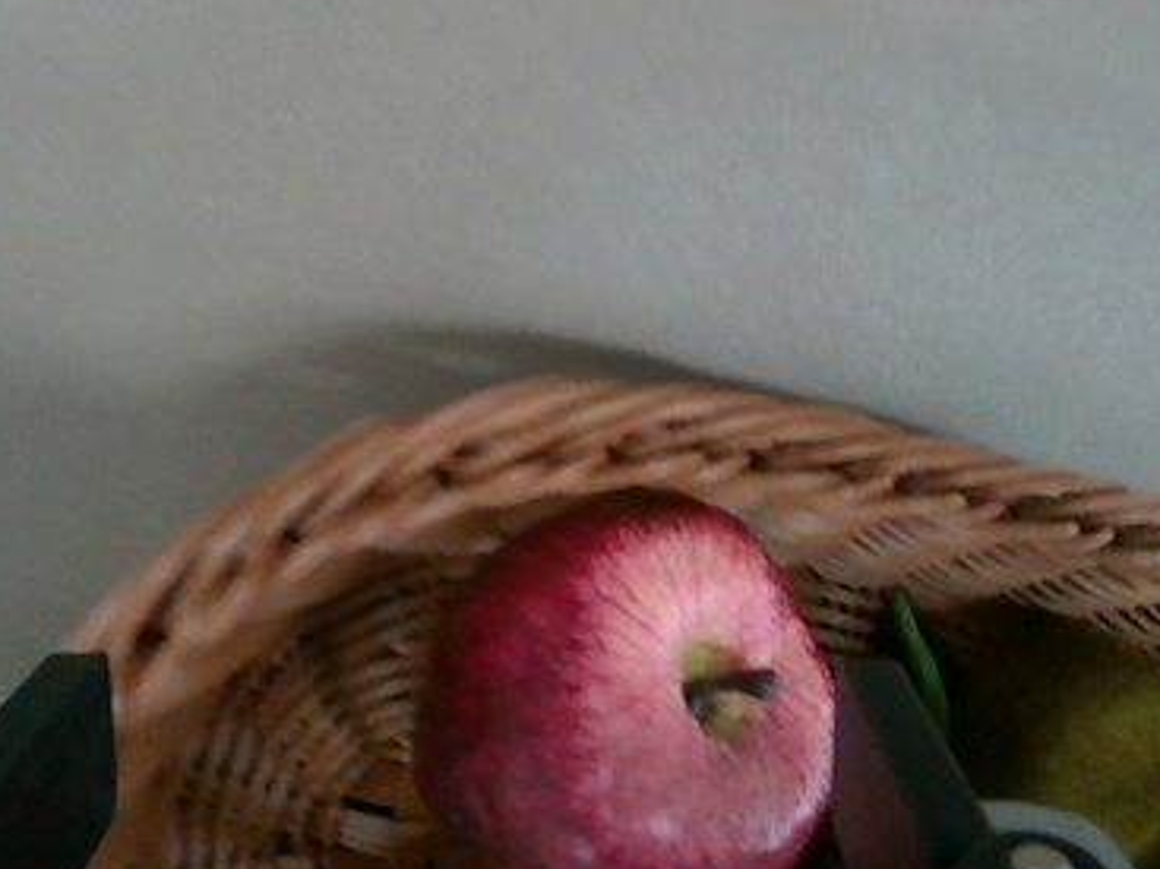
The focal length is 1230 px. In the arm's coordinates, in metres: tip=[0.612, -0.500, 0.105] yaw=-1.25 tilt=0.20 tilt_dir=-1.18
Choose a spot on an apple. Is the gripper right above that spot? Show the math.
Apple: pixel (621, 715)
Where the gripper would land: (439, 622)
Offset right in the picture ≈ 0.026 m
Offset up in the picture ≈ -0.011 m
Picture right, in the arm's axes = (cos(yaw), sin(yaw)) = (cos(-1.25), sin(-1.25)) = (0.315, -0.949)
Picture up, in the arm's axes = (-sin(yaw), cos(yaw)) = (0.949, 0.315)
Move = offset right · picture right + offset up · picture up = 0.026 · (0.315, -0.949) + (-0.011) · (0.949, 0.315) = (-0.002, -0.028) m
Target = tip + move = (0.612, -0.500) + (-0.002, -0.028) = (0.610, -0.528) m
Distance to move = √((-0.002)² + (-0.028)²) = 0.028 m
Lined up (within 0.02 m)? 0.028 ≥ 0.02, so no
